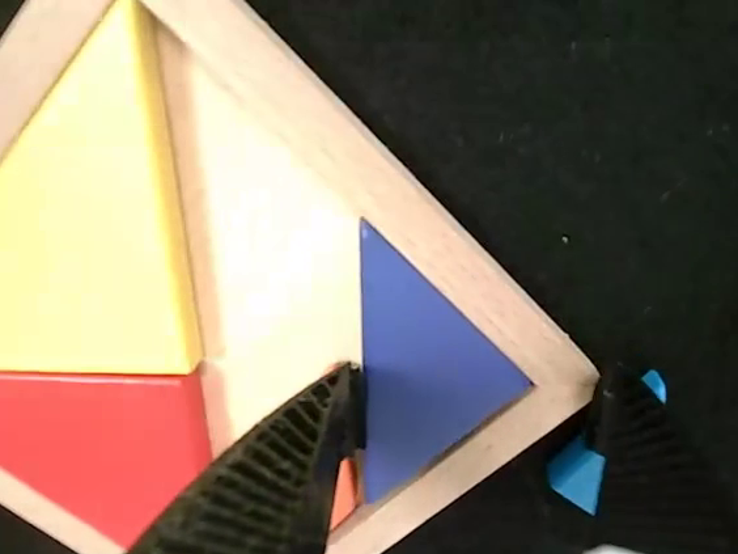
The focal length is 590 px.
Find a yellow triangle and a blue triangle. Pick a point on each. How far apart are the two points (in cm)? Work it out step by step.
Yellow triangle: at (94, 287), depth ≈ 11.8 cm
Blue triangle: at (437, 376), depth ≈ 12.8 cm
Offset across the image ≈ 7.1 cm
Depth offset = 12.8 - 11.8 = 1.0 cm
Distance = sqrt(offset across the image^2 + depth offset^2) = sqrt(7.1^2 + 1.0^2) = 7.2 cm
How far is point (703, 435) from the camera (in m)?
0.14
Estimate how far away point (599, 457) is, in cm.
13.1
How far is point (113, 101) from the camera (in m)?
0.10
